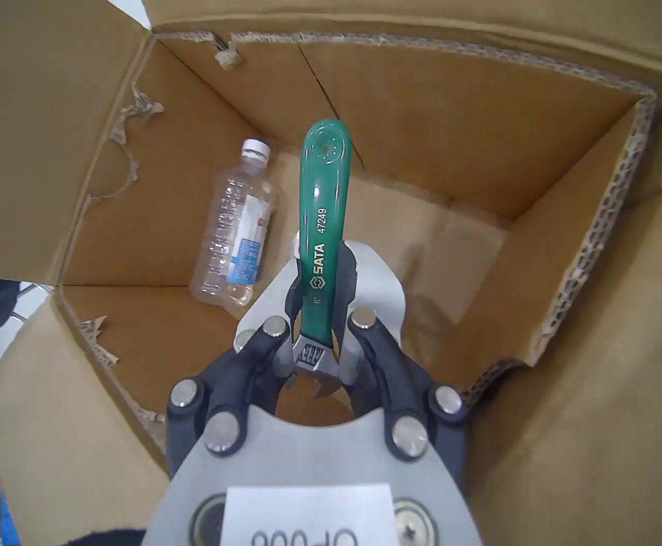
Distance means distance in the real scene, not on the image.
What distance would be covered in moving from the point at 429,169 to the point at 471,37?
0.369 ft

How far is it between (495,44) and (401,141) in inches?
3.61

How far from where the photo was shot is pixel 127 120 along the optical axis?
18.9cm

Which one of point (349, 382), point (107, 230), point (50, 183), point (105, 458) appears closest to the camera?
point (349, 382)

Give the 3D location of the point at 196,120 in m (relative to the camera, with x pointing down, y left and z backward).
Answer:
(-0.142, 0.115, -0.231)

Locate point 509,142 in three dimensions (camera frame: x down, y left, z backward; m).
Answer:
(-0.062, -0.094, -0.113)

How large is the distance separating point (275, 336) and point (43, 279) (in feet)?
0.79

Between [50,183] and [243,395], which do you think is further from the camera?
[50,183]

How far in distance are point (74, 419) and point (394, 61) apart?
27.5 centimetres

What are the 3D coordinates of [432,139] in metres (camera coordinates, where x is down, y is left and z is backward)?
(-0.078, -0.070, -0.145)

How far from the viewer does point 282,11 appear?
0.11 m

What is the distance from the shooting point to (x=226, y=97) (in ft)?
0.78

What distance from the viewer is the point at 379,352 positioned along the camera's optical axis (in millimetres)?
77

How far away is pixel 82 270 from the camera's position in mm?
215

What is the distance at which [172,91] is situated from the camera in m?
0.20

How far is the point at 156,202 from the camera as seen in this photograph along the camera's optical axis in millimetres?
240

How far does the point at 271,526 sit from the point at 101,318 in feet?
0.74

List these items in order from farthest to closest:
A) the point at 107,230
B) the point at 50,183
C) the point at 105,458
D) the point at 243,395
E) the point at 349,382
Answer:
the point at 107,230 → the point at 50,183 → the point at 105,458 → the point at 349,382 → the point at 243,395

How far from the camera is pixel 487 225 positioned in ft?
0.67

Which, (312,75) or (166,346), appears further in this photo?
(166,346)

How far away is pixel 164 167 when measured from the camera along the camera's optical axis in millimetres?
229

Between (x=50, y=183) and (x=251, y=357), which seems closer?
(x=251, y=357)

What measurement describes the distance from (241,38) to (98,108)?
0.12 meters
